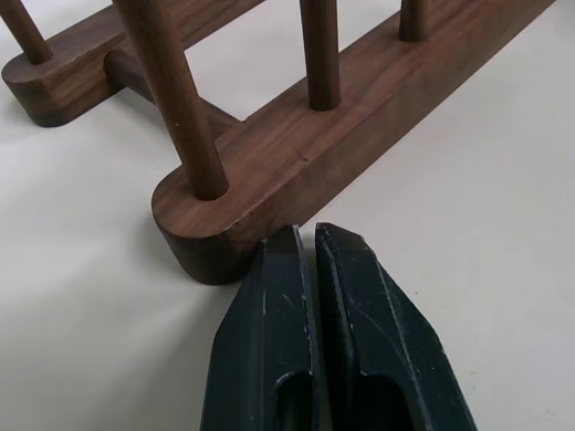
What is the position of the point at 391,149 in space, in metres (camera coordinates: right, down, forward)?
(0.030, -0.019, 0.128)

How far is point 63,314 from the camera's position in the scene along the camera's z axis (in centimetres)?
10.5

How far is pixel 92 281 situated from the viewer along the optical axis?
111 mm

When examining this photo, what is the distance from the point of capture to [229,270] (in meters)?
0.099

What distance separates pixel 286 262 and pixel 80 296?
0.059 meters

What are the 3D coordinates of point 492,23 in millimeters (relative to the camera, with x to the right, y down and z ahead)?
(63, -59, 134)

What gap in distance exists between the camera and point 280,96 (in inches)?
4.39

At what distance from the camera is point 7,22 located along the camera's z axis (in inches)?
5.66

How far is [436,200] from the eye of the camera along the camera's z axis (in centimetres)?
11.8

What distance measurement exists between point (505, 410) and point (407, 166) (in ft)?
0.215

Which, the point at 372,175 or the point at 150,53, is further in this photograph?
the point at 372,175

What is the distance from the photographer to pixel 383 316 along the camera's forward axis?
0.221 ft

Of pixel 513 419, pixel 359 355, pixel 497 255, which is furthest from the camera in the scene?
pixel 497 255

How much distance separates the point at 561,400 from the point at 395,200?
0.056 m

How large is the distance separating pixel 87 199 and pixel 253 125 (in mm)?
62

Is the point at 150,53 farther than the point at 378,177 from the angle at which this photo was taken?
No

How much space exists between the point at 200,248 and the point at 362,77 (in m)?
0.061

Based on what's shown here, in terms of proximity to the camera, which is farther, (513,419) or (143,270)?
(143,270)

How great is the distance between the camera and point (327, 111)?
0.106 meters

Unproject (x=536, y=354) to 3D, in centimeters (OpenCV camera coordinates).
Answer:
(5.0, 2.8, 9.0)

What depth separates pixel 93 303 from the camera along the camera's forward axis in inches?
4.20

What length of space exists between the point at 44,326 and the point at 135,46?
0.072 metres

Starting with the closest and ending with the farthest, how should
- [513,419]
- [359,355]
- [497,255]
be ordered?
1. [359,355]
2. [513,419]
3. [497,255]
